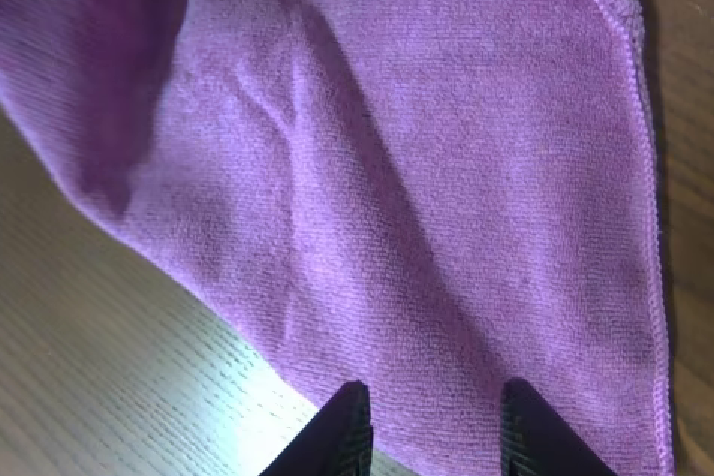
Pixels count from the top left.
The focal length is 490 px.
Q: What's the distance between the gripper's fingertips and the cloth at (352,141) in centimetres? Digits only.
A: 12.7
